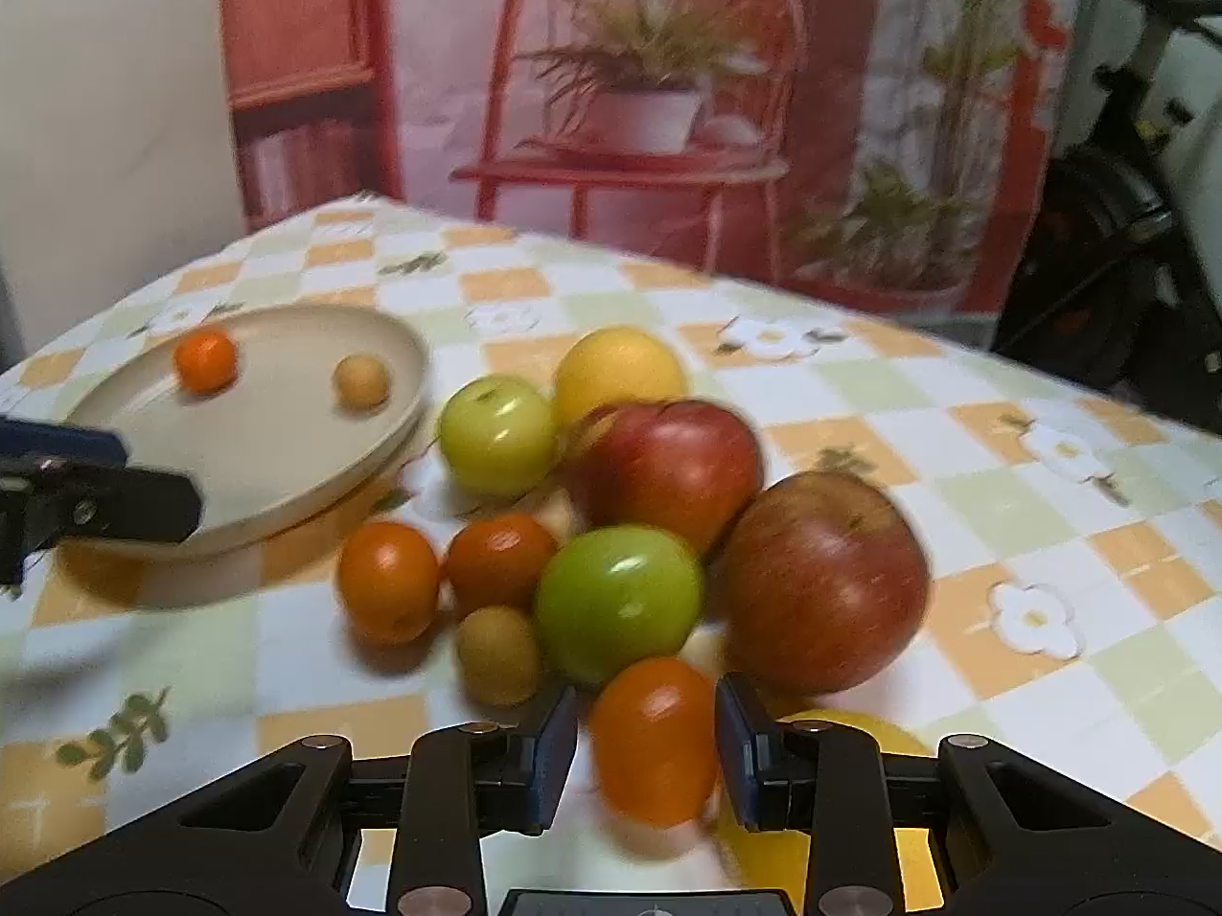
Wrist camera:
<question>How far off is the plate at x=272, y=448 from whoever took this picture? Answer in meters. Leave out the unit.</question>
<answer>0.287</answer>
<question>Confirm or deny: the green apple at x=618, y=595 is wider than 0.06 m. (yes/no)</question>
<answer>No.</answer>
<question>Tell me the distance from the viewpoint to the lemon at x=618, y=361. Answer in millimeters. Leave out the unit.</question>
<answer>264</answer>
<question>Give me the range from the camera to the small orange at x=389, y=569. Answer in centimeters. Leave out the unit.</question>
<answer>20.4</answer>
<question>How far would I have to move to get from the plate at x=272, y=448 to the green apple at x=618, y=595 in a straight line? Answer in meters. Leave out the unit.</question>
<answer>0.194</answer>
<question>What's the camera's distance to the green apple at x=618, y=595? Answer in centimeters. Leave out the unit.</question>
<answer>19.0</answer>
